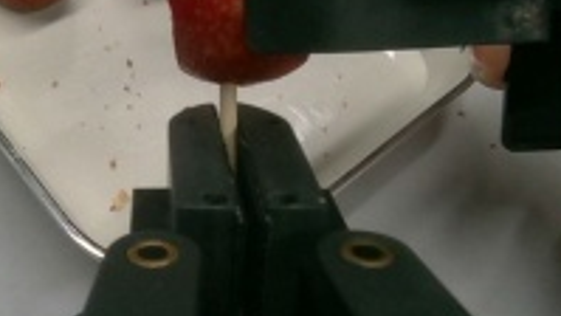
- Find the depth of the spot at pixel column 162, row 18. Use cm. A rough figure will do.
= 19
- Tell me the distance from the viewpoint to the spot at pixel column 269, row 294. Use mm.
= 76
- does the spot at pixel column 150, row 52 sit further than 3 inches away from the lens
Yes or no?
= yes
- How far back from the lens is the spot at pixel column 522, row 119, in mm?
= 140
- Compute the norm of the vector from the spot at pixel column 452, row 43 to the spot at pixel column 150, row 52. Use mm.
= 112
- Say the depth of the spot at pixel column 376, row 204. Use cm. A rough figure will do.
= 18
